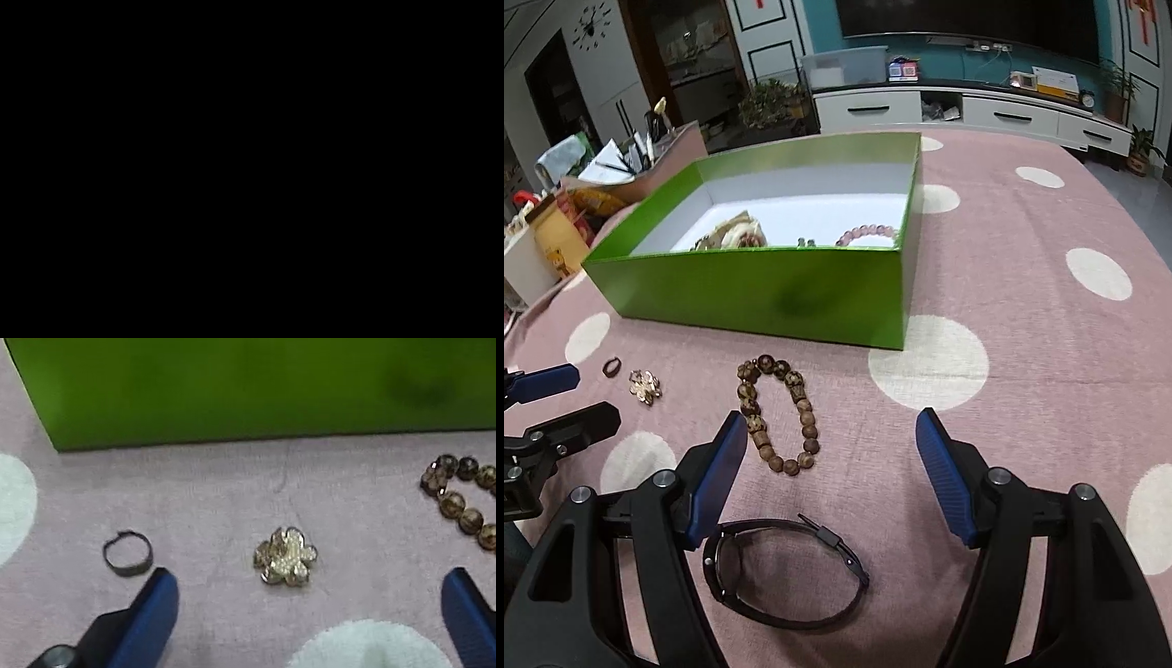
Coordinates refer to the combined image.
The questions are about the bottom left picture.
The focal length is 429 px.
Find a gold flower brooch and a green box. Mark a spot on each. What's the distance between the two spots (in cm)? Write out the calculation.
Gold flower brooch: pixel (285, 555), depth ≈ 15.7 cm
Green box: pixel (301, 381), depth ≈ 17.5 cm
Gap across the image ≈ 6.8 cm
Depth gap = 17.5 - 15.7 = 1.8 cm
Total distance = sqrt(gap across the image^2 + depth gap^2) = sqrt(6.8^2 + 1.8^2) = 7.0 cm
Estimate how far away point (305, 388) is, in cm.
17.8
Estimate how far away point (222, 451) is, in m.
0.20
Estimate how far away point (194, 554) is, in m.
0.16
